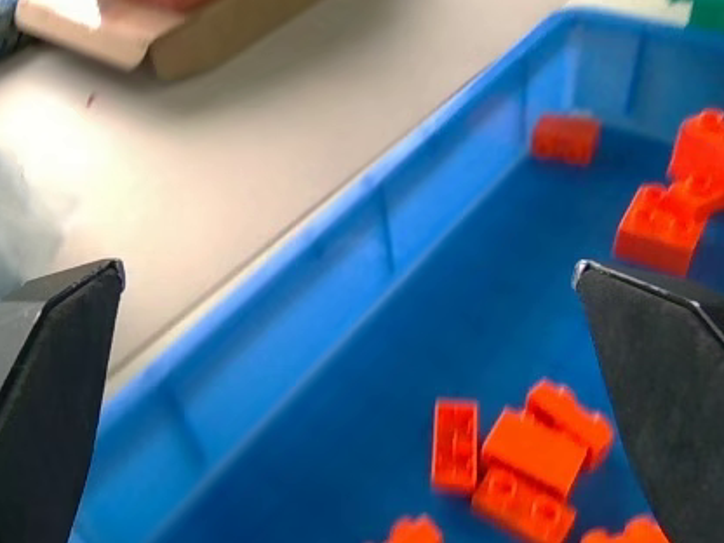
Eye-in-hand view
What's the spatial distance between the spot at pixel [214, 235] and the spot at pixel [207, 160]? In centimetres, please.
7.2 centimetres

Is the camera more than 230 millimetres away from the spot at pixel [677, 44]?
yep

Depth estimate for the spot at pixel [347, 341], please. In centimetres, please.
28.6 centimetres

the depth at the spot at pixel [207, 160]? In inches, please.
15.6 inches

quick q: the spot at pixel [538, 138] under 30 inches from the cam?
yep

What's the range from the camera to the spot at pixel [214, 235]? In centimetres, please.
34.5 centimetres

